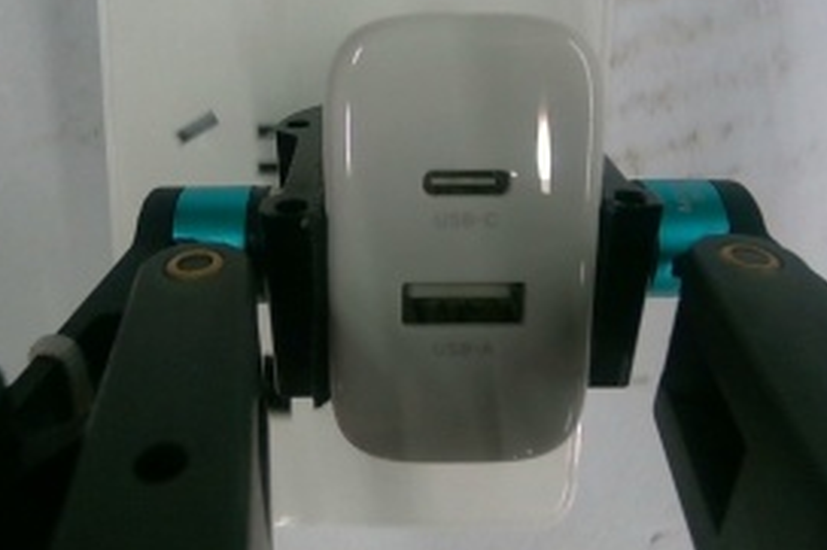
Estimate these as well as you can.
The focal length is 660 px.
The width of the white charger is 35 millimeters.
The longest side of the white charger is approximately 59 millimeters.
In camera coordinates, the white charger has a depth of 83 millimeters.
